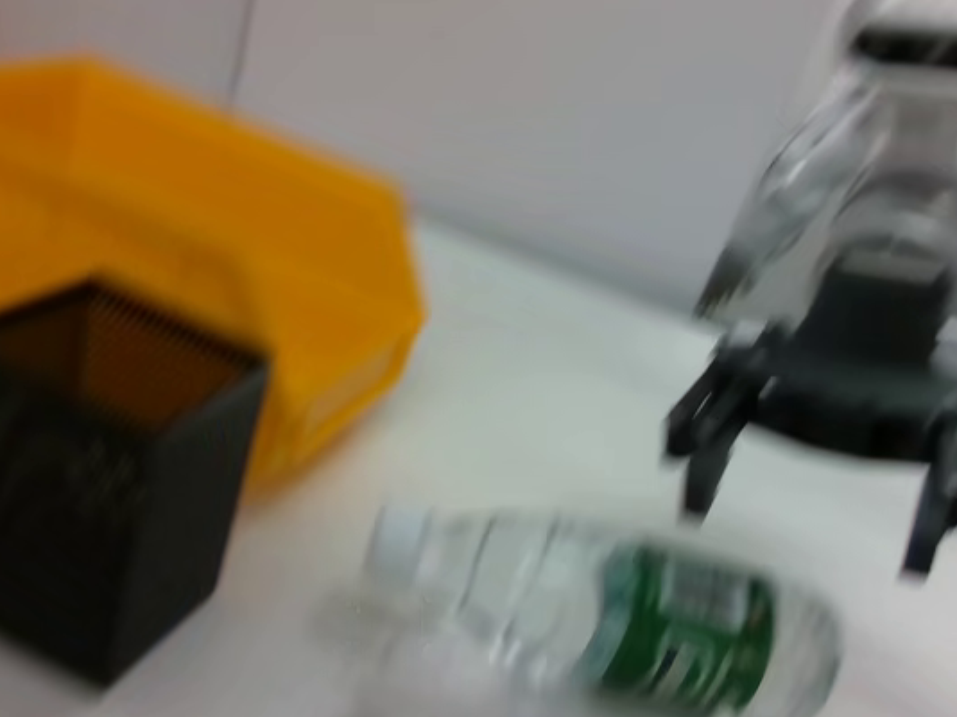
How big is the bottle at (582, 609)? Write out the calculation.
Real span ≈ 17.5 cm
Edges: (366, 562), (837, 665)
Span in pixels = √((837 − 366)² + (665 − 562)²) = 482 px
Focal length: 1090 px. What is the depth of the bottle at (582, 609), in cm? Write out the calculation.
Depth = focal length × real span ÷ span in pixels = 1090 × 17.5 ÷ 482 = 39.6 cm
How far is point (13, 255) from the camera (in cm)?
45.8
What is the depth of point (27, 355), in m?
0.354
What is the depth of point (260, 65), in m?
0.866
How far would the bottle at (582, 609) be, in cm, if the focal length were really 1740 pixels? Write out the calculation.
Depth = focal length × real span ÷ span in pixels = 1740 × 17.5 ÷ 482 = 63.2 cm
